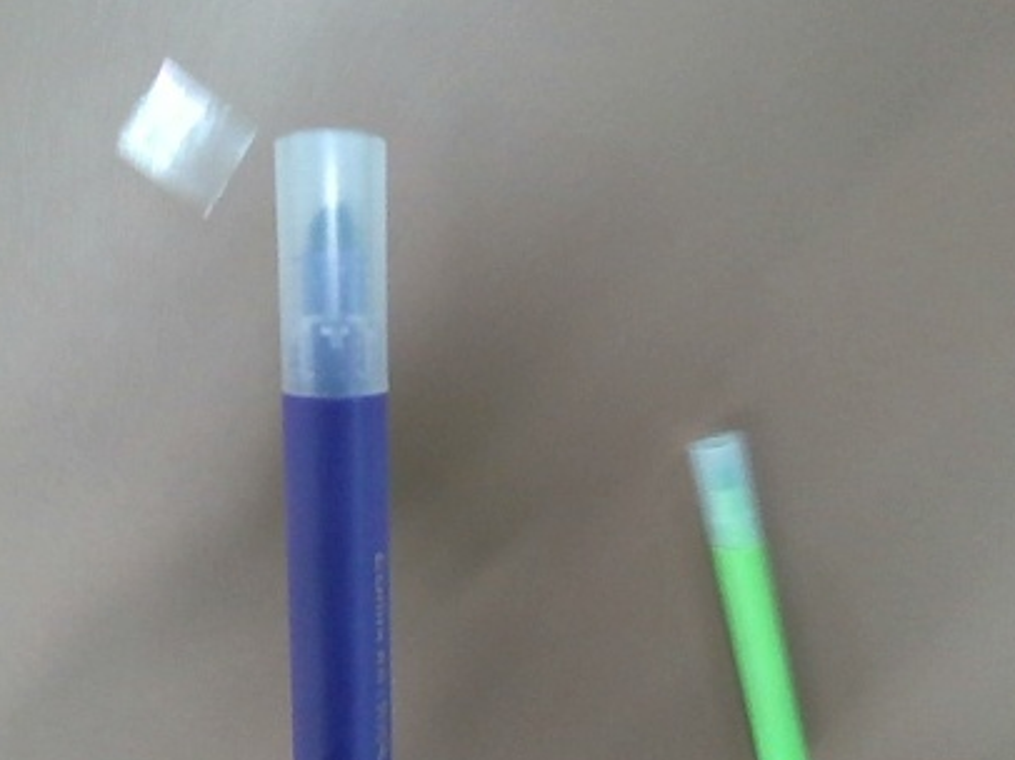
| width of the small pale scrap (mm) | 30 |
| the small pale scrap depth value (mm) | 254 |
